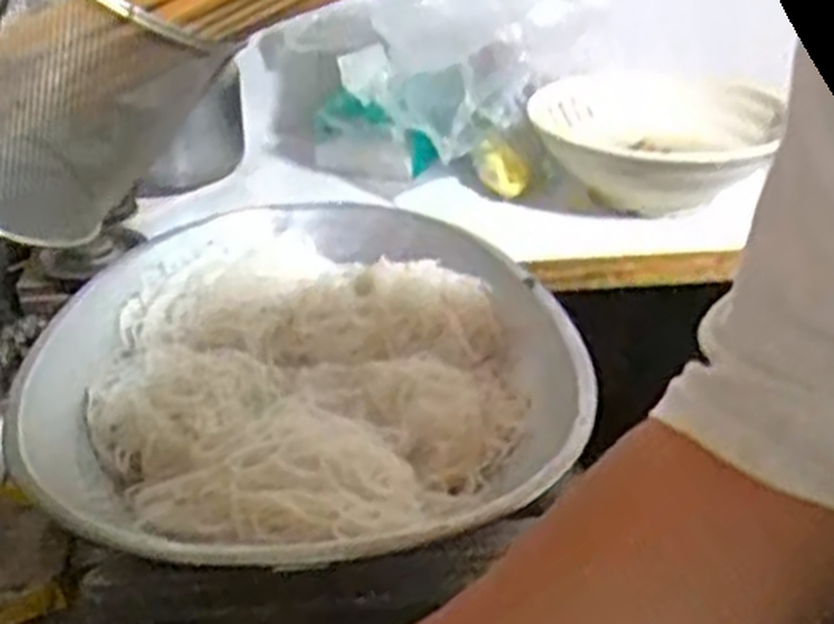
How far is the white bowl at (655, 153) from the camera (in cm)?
84.5
